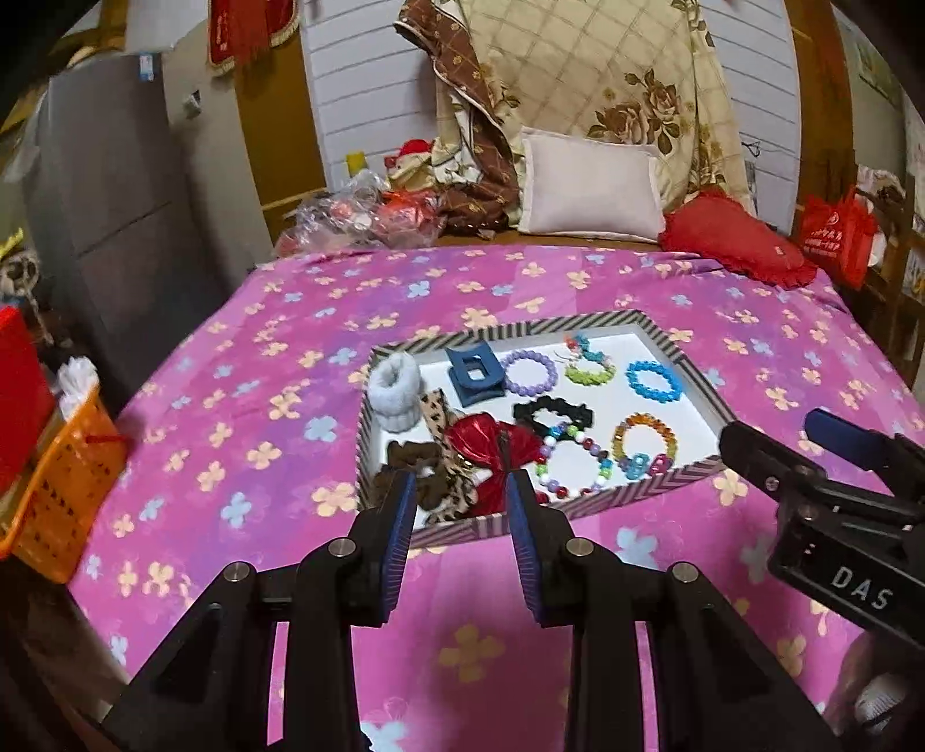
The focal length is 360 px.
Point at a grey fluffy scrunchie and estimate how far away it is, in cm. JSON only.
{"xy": [393, 390], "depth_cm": 30.9}
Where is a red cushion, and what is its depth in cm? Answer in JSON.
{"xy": [711, 225], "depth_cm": 63.0}
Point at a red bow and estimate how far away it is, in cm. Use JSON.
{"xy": [502, 448], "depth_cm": 27.6}
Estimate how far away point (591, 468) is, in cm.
28.2
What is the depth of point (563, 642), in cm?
18.1
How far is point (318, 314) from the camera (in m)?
0.555
